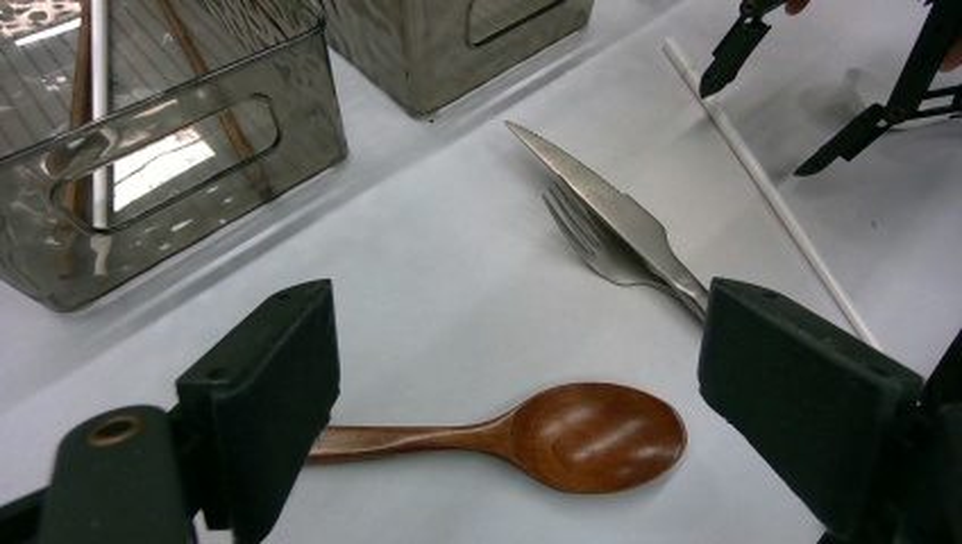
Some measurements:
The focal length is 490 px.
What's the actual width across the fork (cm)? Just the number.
1.9
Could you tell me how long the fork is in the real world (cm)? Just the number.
6.4
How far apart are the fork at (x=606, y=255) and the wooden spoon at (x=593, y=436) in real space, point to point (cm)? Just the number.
8.9
